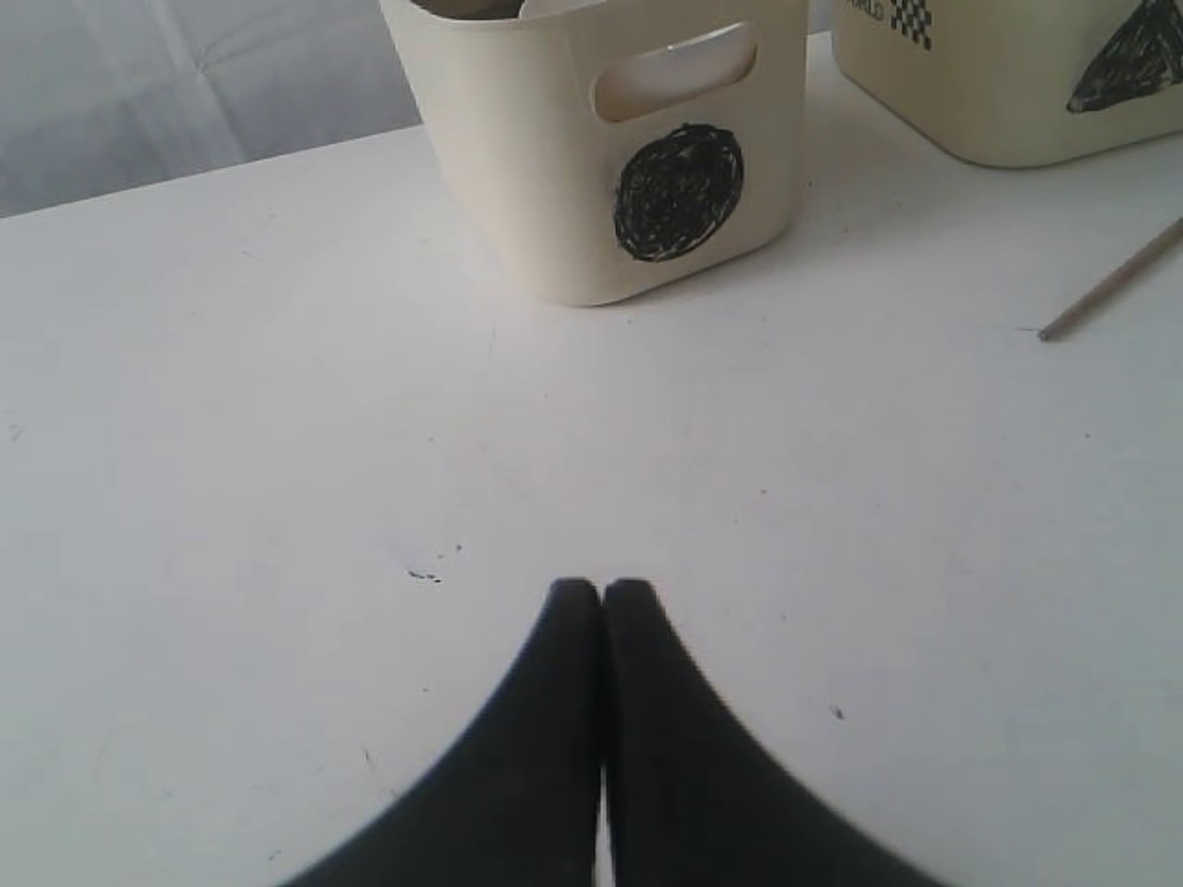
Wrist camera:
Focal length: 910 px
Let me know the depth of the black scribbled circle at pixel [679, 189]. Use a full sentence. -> The distance from the camera to the black scribbled circle at pixel [679, 189] is 42.0 centimeters.
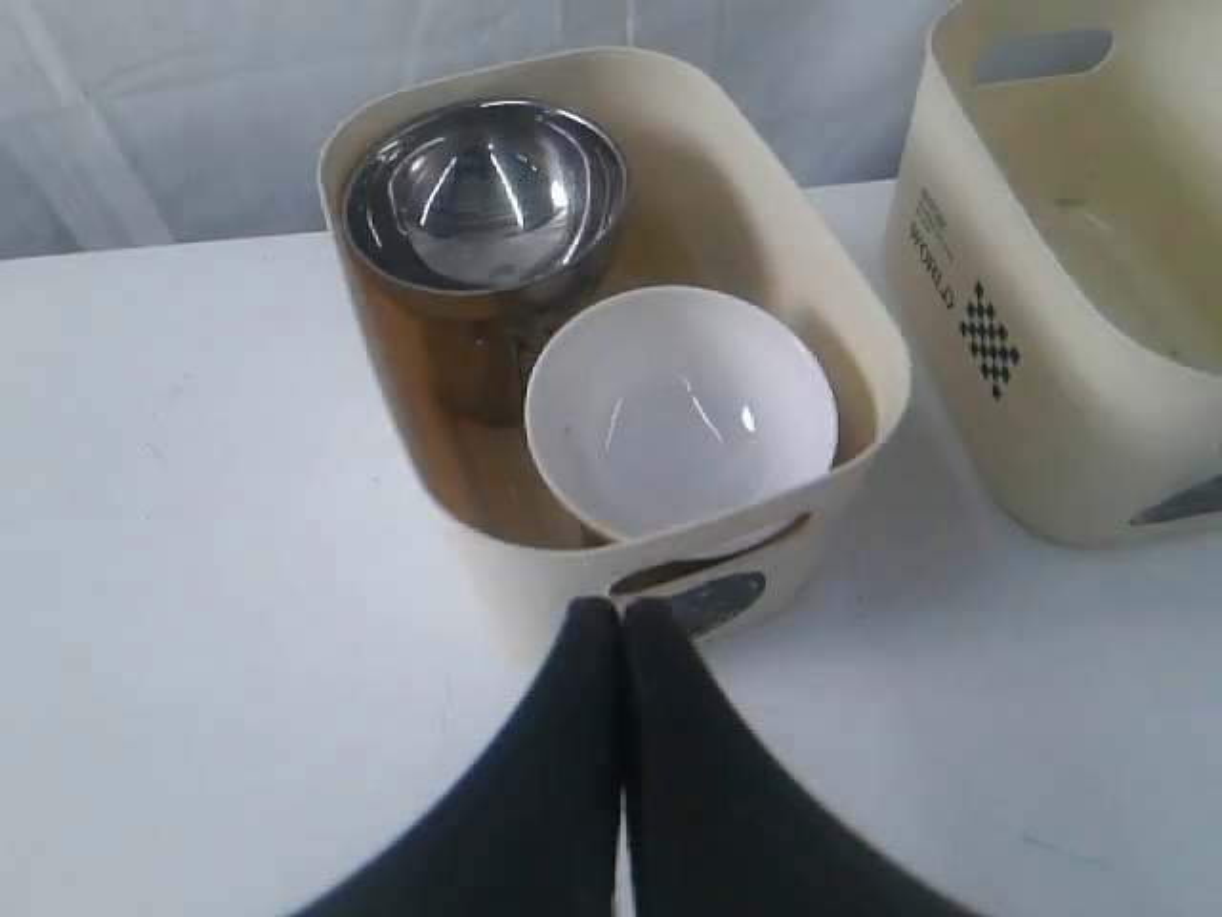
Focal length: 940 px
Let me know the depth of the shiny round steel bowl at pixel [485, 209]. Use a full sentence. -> The distance from the camera to the shiny round steel bowl at pixel [485, 209] is 41.6 centimeters.
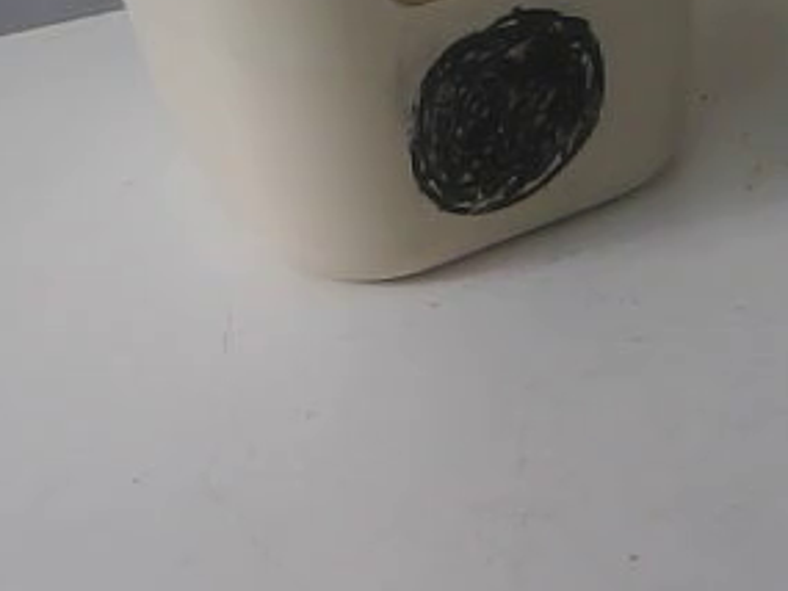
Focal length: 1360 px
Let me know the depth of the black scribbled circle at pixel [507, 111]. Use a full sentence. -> The distance from the camera to the black scribbled circle at pixel [507, 111] is 43.2 centimeters.
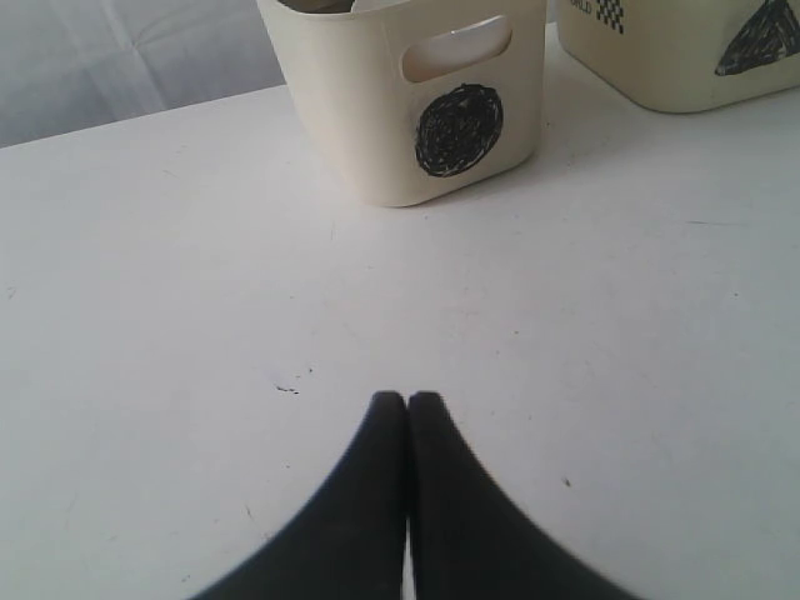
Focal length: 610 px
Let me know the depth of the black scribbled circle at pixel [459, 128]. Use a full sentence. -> The distance from the camera to the black scribbled circle at pixel [459, 128] is 43.0 centimeters.
